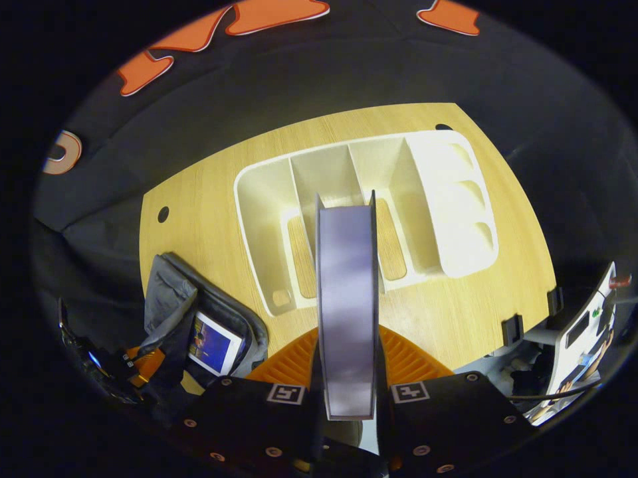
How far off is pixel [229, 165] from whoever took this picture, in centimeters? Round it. 49 centimetres
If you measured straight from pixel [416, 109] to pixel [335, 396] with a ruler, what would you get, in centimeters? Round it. 66 centimetres
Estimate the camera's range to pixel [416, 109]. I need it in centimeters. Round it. 43 centimetres
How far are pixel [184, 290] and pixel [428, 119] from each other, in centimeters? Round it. 74 centimetres
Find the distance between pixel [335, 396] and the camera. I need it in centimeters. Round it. 10 centimetres
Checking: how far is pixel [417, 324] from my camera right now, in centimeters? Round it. 33 centimetres
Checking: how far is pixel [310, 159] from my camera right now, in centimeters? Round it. 26 centimetres
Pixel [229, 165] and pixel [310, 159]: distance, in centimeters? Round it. 33 centimetres
